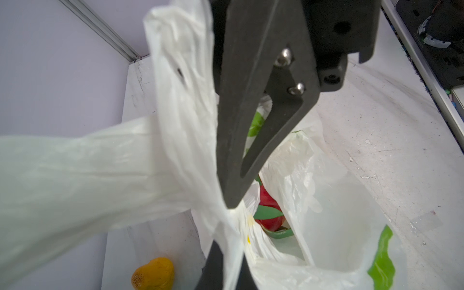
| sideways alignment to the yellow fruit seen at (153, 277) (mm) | left 127 |
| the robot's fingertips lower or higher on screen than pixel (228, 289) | higher |
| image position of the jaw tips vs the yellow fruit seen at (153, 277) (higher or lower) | higher |
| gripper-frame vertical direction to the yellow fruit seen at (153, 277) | down |
